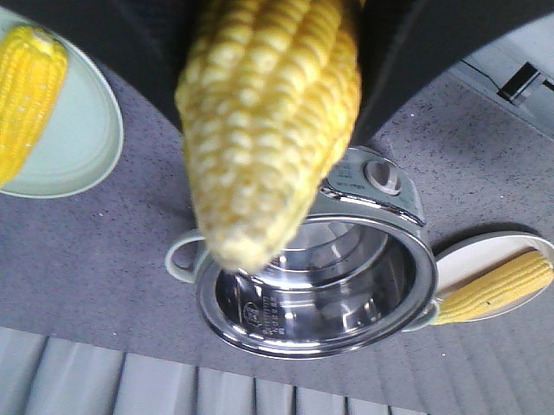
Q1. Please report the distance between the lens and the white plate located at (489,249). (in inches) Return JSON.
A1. {"value_in": 23.8}

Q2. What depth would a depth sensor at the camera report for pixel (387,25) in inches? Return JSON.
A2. {"value_in": 2.9}

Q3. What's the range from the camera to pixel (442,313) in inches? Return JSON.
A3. {"value_in": 25.7}

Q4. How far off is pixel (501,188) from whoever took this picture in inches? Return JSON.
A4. {"value_in": 20.8}

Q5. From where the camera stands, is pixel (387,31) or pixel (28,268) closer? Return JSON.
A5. {"value": "pixel (387,31)"}

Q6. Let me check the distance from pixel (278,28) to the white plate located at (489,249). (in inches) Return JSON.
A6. {"value_in": 24.0}

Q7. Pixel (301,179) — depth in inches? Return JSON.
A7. {"value_in": 3.2}

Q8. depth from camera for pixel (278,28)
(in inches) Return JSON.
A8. {"value_in": 3.1}

